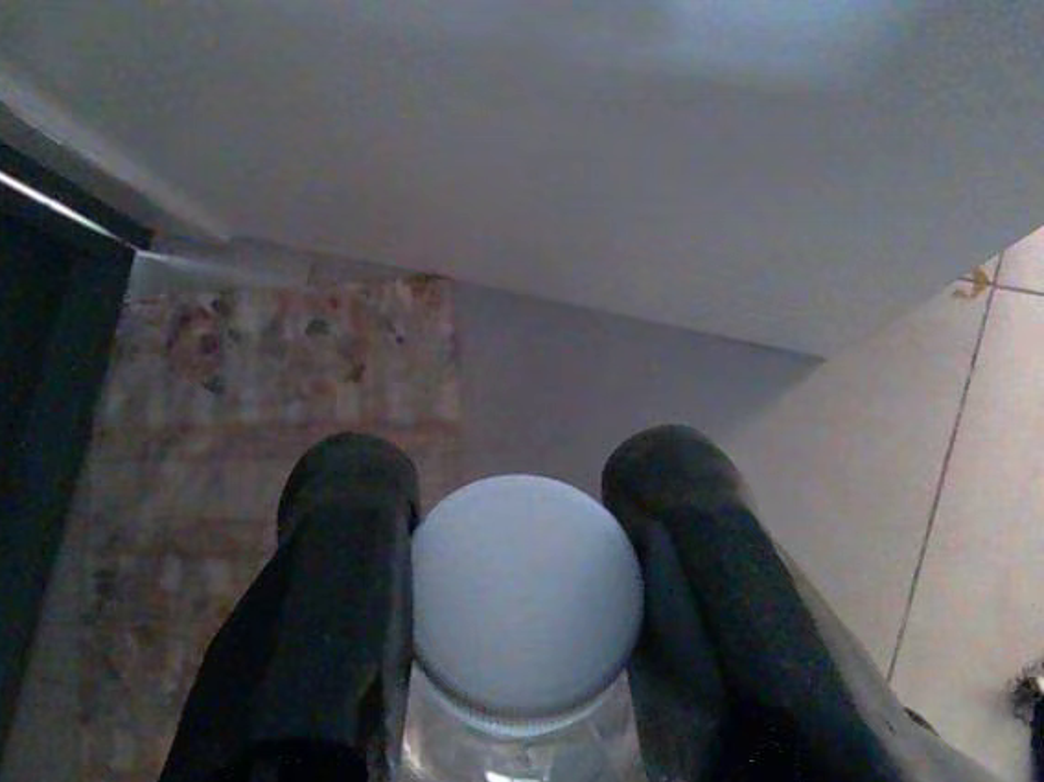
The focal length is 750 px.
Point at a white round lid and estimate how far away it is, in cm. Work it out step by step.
Pixel: (525, 569)
Edge pixels: (527, 475), (527, 716)
Span in the image = 716 − 475 = 241 px
Physical span ≈ 2.7 cm
Depth = focal length × physical span ÷ span in the image = 750 × 2.7 ÷ 241 = 8.4 cm
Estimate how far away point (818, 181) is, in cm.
32.3
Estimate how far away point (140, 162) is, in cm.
57.9
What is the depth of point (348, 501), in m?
0.080
